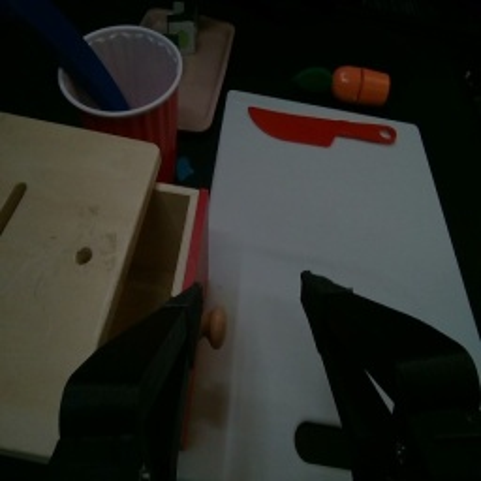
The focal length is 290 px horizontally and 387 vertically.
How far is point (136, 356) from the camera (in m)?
0.08
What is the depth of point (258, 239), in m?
0.29
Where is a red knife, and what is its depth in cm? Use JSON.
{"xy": [312, 130], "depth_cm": 37.7}
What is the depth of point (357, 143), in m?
0.37
